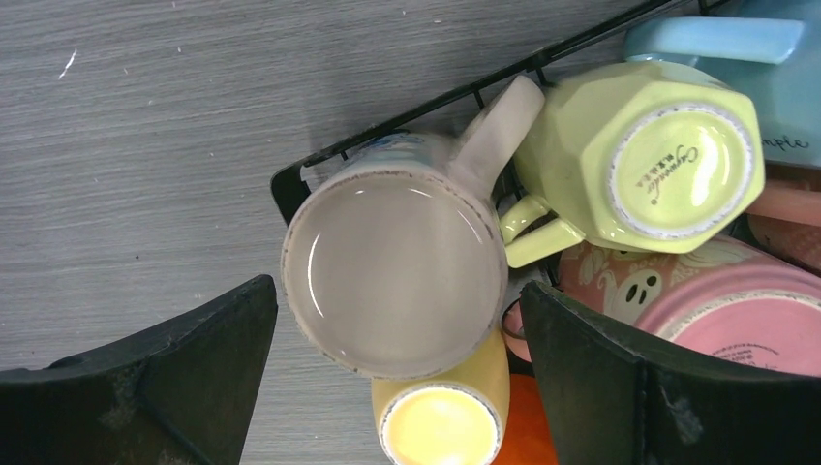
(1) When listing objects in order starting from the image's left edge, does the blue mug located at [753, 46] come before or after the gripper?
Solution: after
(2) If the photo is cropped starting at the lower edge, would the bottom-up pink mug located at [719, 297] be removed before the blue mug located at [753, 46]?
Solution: yes
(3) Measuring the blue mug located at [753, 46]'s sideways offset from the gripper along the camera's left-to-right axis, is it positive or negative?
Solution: positive
